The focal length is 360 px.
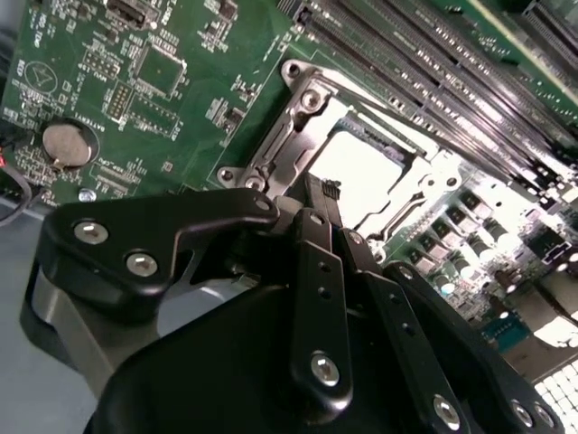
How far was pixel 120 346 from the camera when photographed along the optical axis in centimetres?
6.6

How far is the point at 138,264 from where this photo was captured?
71 mm

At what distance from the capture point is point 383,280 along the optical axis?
100mm

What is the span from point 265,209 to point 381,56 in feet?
0.263

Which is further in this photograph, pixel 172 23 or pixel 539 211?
pixel 539 211

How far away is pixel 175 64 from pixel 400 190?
11.4 centimetres

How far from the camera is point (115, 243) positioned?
7.3 cm

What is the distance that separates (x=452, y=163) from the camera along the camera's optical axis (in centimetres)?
17.0

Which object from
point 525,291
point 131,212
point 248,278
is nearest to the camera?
point 131,212

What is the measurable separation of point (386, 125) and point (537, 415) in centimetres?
11.7

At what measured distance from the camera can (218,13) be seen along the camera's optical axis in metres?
0.135

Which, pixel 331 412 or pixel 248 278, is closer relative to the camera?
pixel 331 412

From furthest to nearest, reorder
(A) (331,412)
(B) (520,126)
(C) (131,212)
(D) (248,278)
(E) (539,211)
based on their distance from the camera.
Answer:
(E) (539,211)
(B) (520,126)
(D) (248,278)
(C) (131,212)
(A) (331,412)

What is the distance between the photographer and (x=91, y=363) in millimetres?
66

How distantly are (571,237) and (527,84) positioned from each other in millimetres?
100

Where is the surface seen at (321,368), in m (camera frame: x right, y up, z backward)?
(0.006, -0.027, -0.063)

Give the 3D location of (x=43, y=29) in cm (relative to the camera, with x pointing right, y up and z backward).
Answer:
(-9.4, 7.1, -13.6)

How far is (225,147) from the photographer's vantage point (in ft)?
0.535

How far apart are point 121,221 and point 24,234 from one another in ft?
0.384

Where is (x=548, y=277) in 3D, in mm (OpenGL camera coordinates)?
(155, -37, -210)

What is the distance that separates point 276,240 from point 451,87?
0.332 ft

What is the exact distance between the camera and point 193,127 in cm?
15.8
